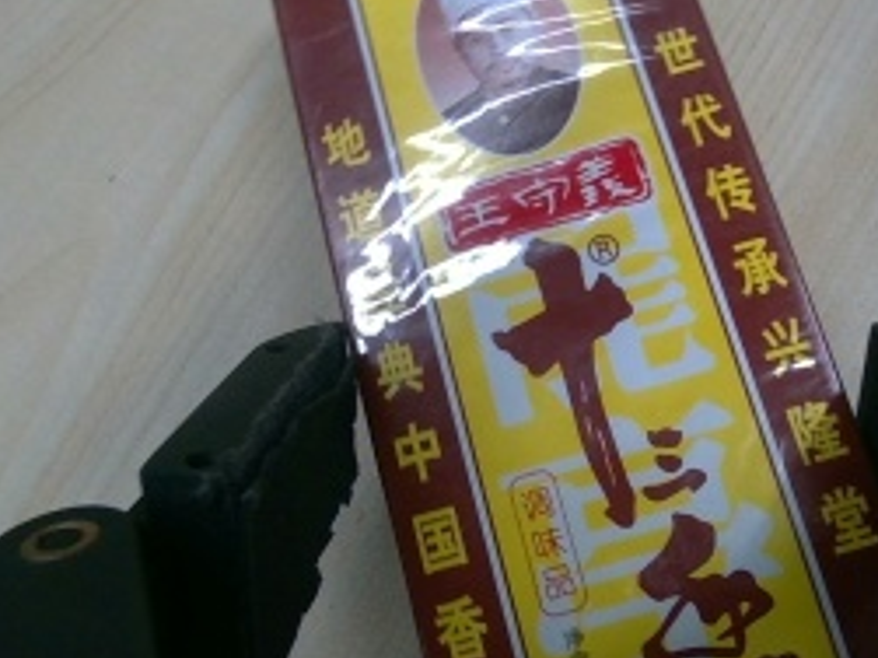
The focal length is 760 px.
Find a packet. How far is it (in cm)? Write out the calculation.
Position in the image: (666, 596)
Endpoints: (361, 373), (795, 264)
Span in pixels = √((795 - 361)² + (373 - 264)²) = 447 px
Actual span ≈ 5.7 cm
Depth = focal length · actual span / span in pixels = 760 · 5.7 / 447 = 9.7 cm
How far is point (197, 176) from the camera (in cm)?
13.2
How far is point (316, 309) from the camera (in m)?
0.126
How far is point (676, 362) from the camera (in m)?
0.097
